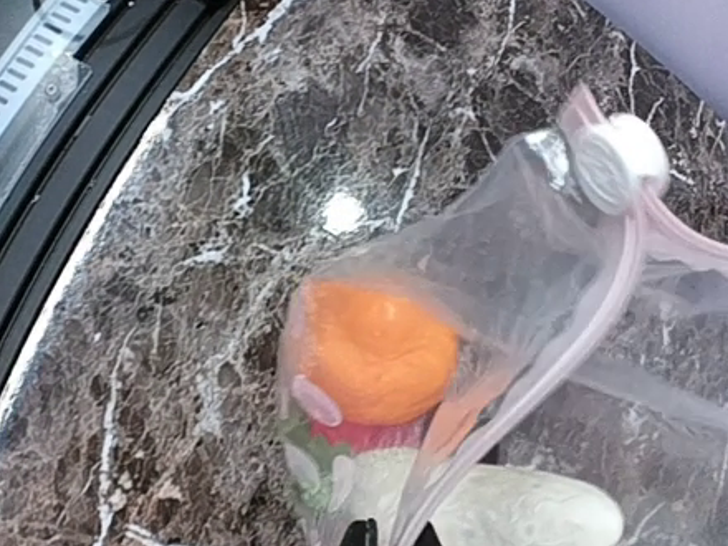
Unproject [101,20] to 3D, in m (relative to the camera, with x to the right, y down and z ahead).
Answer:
(-0.196, -0.184, 0.360)

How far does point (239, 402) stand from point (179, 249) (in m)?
0.11

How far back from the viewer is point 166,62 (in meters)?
0.37

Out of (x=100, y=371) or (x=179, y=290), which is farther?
(x=179, y=290)

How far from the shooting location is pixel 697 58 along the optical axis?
57.7 cm

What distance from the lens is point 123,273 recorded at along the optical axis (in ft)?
1.12

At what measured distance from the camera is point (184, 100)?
374 millimetres

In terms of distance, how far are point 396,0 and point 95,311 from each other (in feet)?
1.14

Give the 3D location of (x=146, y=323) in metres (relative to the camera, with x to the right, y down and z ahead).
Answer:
(-0.138, 0.032, 0.342)

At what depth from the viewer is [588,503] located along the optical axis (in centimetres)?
21.6

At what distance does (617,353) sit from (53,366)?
17.28 inches

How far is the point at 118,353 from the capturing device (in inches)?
13.10

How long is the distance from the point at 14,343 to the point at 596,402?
440 millimetres

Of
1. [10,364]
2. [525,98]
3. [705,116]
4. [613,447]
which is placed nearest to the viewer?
[10,364]

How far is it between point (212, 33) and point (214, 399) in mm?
264

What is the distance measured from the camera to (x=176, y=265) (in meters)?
0.35

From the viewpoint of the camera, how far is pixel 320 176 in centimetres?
39.8

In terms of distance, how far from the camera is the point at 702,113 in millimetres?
569

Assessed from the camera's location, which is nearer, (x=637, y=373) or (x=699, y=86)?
(x=637, y=373)

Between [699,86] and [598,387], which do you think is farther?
[699,86]

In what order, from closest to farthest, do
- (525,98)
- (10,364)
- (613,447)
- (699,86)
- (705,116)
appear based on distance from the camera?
(10,364) < (613,447) < (525,98) < (705,116) < (699,86)

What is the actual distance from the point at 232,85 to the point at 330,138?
0.08 meters

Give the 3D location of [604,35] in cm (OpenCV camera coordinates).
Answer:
(25.7, -25.4, 53.4)
